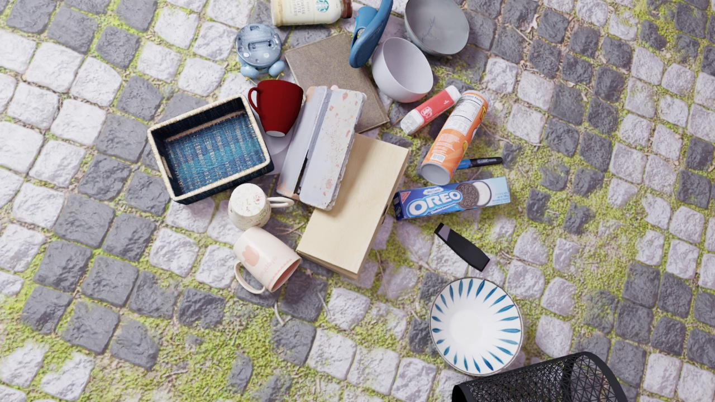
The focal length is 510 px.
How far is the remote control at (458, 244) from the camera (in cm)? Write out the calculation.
Edges: (436, 227), (486, 266)
True span parallel to the image plane ≈ 12.5 cm
Span in the image = √((486 − 436)² + (266 − 227)²) = 63 px
Distance = focal length × true span ÷ span in the image = 510 × 12.5 ÷ 63 = 101.2 cm
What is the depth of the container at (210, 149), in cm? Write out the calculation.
Edges: (158, 169), (259, 129)
True span parallel to the image plane ≈ 19.7 cm
Span in the image = √((259 − 158)² + (169 − 129)²) = 109 px
Distance = focal length × true span ÷ span in the image = 510 × 19.7 ÷ 109 = 92.2 cm
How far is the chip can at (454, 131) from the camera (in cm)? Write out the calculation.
Edges: (478, 92), (430, 182)
True span parallel to the image plane ≈ 20.4 cm
Span in the image = √((478 − 430)² + (182 − 92)²) = 102 px
Distance = focal length × true span ÷ span in the image = 510 × 20.4 ÷ 102 = 102.0 cm
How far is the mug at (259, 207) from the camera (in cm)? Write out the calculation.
Edges: (228, 203), (294, 203)
True span parallel to the image plane ≈ 12.0 cm
Span in the image = 294 − 228 = 66 px
Distance = focal length × true span ÷ span in the image = 510 × 12.0 ÷ 66 = 92.7 cm
